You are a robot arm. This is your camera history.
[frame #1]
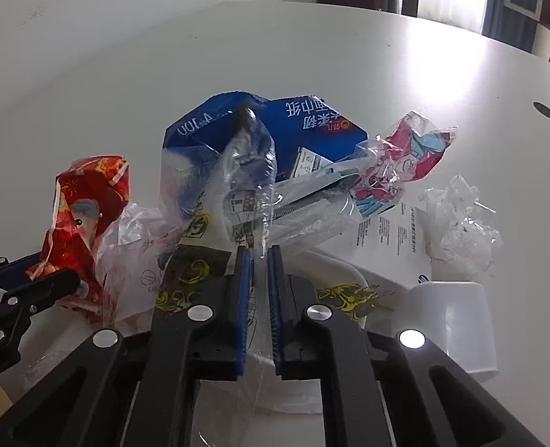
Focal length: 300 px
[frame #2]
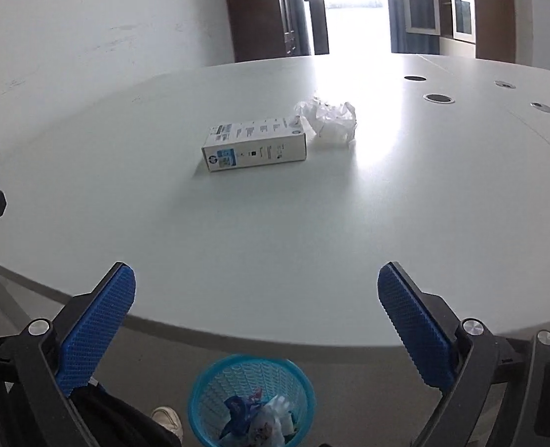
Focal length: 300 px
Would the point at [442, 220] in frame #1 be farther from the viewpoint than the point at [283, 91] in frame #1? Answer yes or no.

No.

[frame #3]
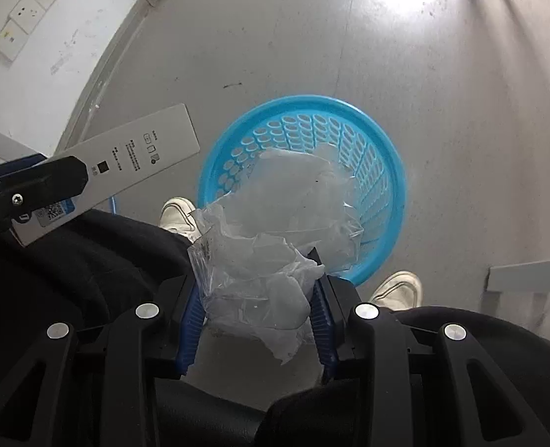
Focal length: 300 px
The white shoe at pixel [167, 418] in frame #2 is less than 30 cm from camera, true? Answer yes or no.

No.

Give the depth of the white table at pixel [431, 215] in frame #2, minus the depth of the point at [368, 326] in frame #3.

16.0 cm.

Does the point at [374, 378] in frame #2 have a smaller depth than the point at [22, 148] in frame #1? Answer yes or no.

No.

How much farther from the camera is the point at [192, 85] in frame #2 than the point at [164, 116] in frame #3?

69.3 cm.

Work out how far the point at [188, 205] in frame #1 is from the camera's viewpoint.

16.5 cm.

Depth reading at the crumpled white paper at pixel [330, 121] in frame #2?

34.7 cm.

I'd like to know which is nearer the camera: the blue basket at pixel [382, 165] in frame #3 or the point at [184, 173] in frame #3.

The blue basket at pixel [382, 165] in frame #3.

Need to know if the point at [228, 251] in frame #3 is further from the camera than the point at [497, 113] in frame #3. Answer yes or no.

No.

